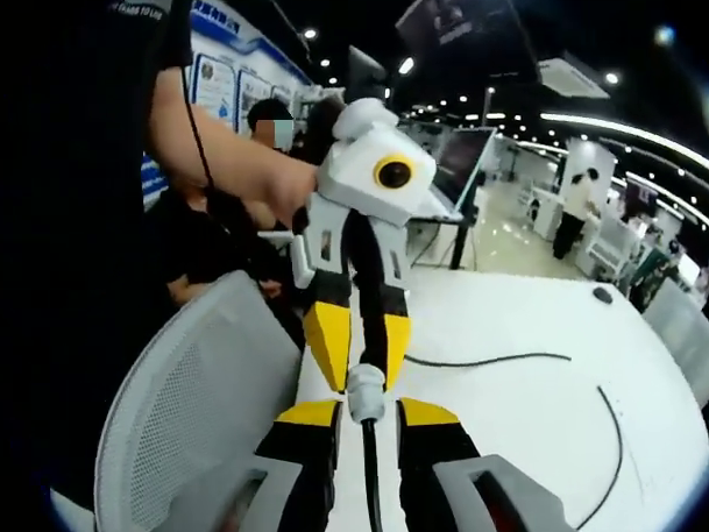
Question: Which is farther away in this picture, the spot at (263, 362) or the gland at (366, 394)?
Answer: The spot at (263, 362)

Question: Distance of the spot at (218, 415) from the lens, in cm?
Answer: Approx. 21.2 centimetres

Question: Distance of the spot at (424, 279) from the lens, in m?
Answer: Approx. 0.575 metres

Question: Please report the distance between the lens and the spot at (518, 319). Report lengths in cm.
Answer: Approx. 45.6 centimetres

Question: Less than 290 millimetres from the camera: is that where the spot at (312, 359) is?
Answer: No

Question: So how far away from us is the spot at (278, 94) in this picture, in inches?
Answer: Approx. 106.6 inches

